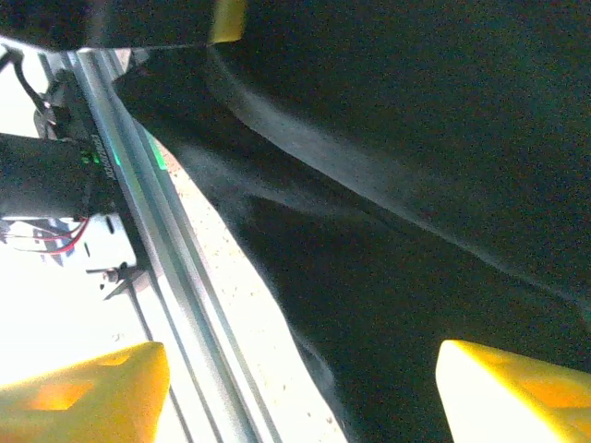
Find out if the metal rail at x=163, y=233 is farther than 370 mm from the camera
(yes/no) No
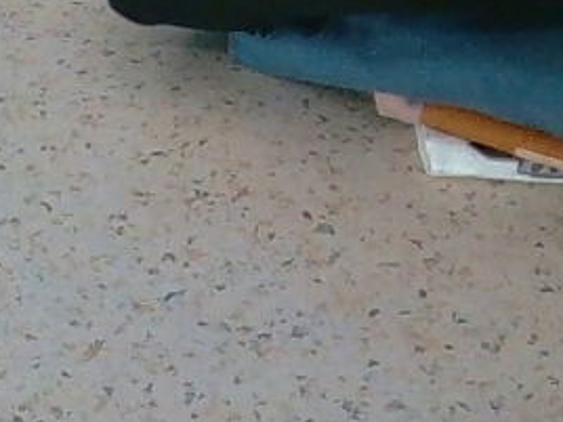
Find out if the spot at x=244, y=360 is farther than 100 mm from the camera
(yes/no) Yes
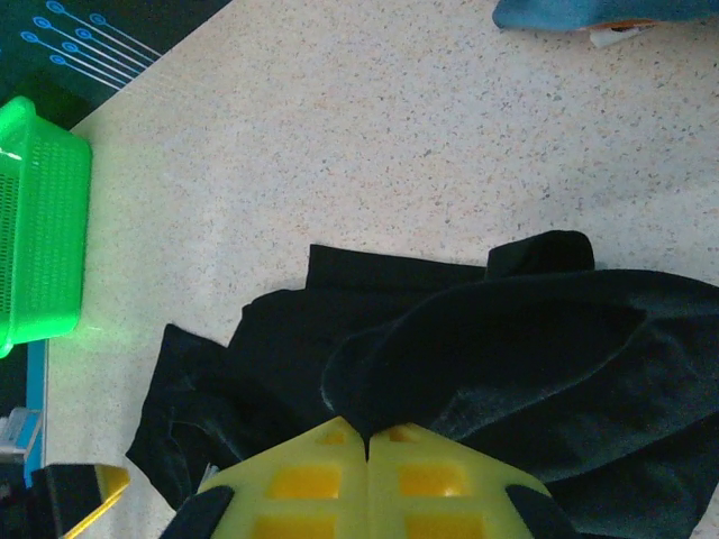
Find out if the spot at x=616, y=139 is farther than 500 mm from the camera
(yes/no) No
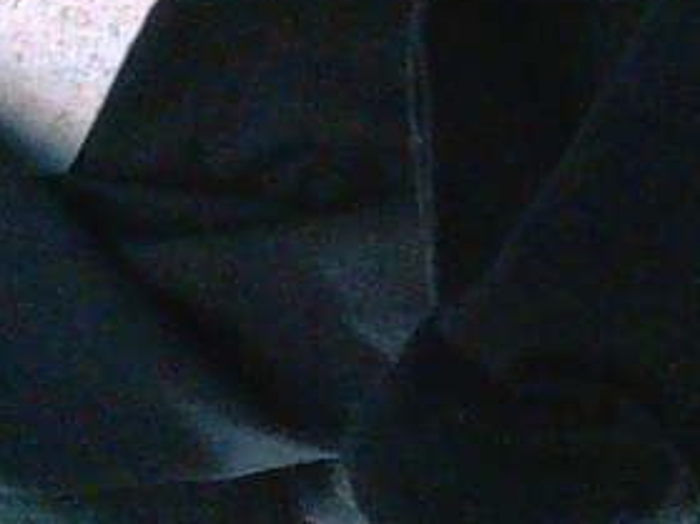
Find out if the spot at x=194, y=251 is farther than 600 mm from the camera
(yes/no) No
